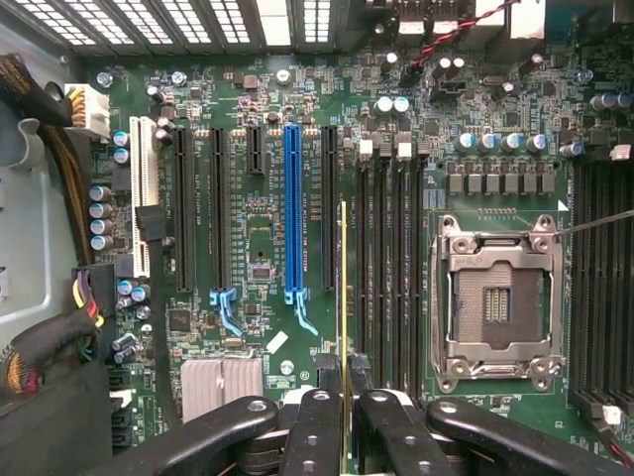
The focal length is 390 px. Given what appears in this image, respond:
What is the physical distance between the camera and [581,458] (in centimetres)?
8.0

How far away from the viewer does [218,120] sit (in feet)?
0.723

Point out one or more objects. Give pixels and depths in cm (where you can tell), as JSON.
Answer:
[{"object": "empty CPU socket", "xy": [495, 301], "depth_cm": 22.4}, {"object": "ram", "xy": [344, 297]}]

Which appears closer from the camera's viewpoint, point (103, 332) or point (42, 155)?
point (42, 155)

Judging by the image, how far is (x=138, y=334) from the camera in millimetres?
226

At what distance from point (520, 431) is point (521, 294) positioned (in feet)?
0.495

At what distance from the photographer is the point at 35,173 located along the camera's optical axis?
188 mm

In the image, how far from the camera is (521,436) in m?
0.088

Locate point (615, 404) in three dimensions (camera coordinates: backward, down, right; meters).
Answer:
(-0.219, 0.091, 0.170)

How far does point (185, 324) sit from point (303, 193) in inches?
4.00

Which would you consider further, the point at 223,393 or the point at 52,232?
the point at 223,393

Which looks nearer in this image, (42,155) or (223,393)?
(42,155)

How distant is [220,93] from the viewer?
8.65 inches

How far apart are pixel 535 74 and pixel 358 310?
6.62 inches

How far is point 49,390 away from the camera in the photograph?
0.161 m

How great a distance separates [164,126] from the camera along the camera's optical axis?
0.210 metres

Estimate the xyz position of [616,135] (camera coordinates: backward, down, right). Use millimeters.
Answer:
(-221, -62, 172)

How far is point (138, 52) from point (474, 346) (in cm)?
25.0
